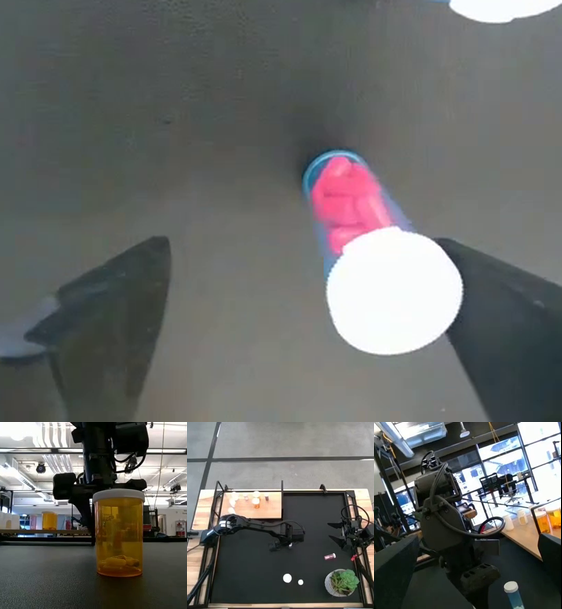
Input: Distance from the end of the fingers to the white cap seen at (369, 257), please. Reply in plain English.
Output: It's 2.7cm.
